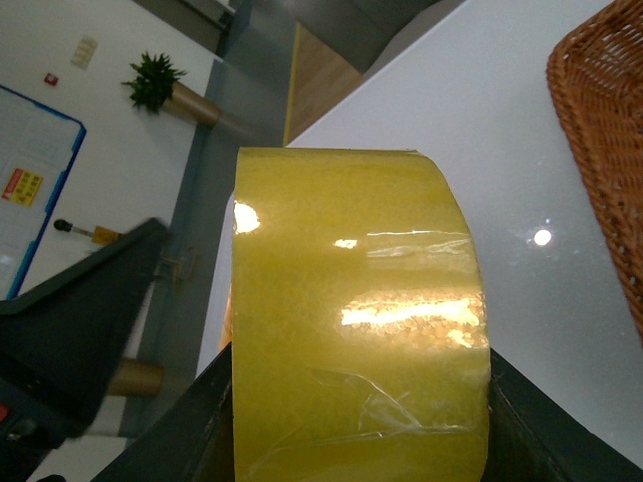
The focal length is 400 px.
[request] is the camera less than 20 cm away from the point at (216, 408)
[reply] Yes
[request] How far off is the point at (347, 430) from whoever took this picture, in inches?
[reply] ~2.8 in
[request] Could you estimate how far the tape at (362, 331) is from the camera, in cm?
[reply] ~7.4 cm
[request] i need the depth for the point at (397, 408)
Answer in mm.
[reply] ~72 mm
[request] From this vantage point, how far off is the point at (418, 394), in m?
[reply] ~0.073 m
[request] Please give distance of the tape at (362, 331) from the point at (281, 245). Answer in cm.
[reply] ~2.2 cm
